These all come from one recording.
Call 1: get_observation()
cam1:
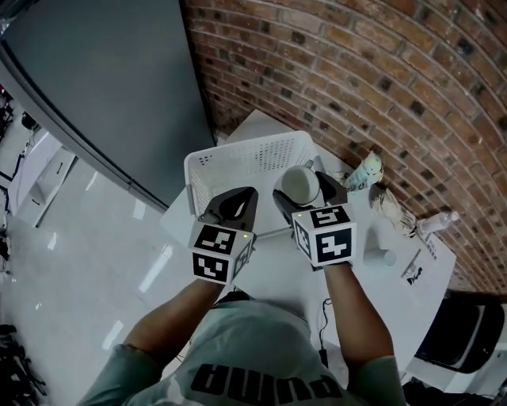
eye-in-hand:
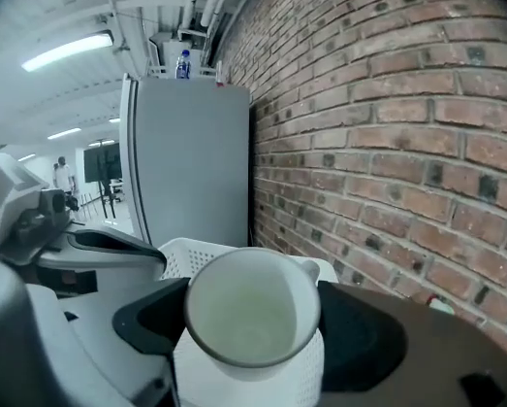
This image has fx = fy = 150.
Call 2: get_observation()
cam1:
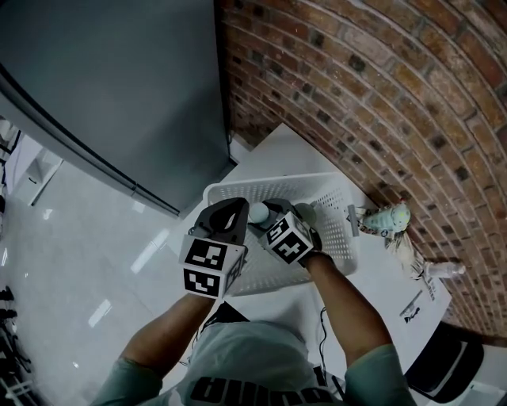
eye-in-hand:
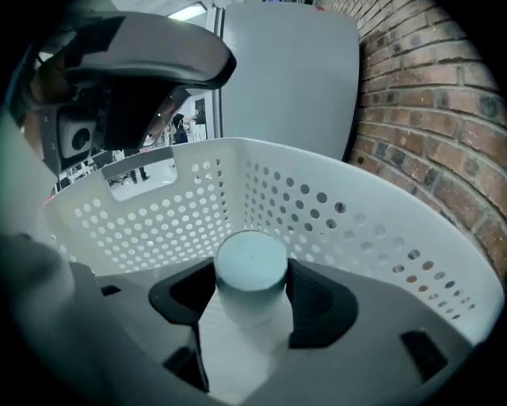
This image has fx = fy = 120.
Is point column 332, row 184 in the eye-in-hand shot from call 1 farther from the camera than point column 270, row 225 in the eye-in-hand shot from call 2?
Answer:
yep
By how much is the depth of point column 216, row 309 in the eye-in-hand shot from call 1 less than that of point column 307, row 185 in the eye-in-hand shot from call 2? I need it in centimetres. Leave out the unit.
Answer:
3.0
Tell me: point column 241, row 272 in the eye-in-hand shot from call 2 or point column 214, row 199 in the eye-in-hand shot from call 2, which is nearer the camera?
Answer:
point column 241, row 272 in the eye-in-hand shot from call 2
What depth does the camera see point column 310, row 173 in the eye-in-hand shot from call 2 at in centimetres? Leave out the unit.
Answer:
9.0
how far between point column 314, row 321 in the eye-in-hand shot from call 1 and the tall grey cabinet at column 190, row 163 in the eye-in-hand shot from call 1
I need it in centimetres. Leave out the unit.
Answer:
64.7
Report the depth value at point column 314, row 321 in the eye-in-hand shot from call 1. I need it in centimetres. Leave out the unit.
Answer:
6.0
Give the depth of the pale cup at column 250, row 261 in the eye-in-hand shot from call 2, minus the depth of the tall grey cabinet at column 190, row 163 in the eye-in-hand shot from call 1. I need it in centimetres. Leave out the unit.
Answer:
-51.1
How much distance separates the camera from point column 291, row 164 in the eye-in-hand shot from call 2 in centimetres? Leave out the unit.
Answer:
10.2
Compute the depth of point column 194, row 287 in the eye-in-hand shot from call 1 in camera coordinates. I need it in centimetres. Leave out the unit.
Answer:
6.9
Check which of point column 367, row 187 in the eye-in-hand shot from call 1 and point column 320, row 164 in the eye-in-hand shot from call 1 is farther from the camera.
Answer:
point column 320, row 164 in the eye-in-hand shot from call 1
